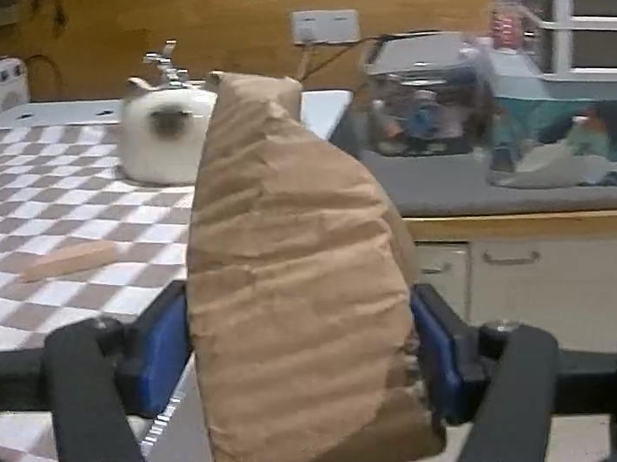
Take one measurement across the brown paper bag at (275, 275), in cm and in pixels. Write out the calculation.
Physical span ≈ 4.5 cm
Opposite edges: (187, 288), (413, 255)
Span in pixels = √((413 - 187)² + (288 - 255)²) = 228 px
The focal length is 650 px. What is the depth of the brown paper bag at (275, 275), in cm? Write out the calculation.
Depth = focal length × physical span / span in pixels = 650 × 4.5 / 228 = 12.8 cm
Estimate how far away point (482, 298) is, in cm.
117.9
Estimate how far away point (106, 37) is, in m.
1.801
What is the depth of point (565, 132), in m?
1.095
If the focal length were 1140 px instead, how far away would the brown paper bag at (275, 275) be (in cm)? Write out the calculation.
Depth = focal length × physical span / span in pixels = 1140 × 4.5 / 228 = 22.5 cm
